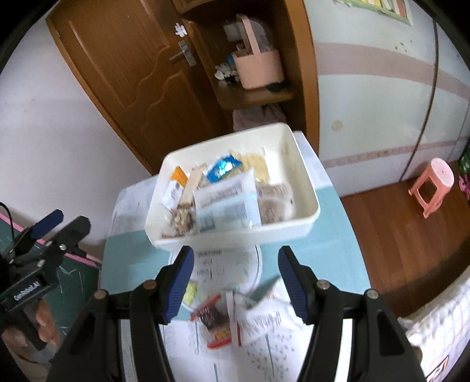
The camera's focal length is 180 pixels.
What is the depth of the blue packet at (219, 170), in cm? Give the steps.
Actual size: about 7.2 cm
Opposite edges: (207, 178), (236, 159)
Size in the image = sqrt((236 - 207)^2 + (178 - 159)^2) = 35 px
Depth = focal length * actual size / size in the image = 180 * 7.2 / 35 = 37.0 cm
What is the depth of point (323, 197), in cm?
33.4
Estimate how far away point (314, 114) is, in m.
0.518
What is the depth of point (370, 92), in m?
0.427
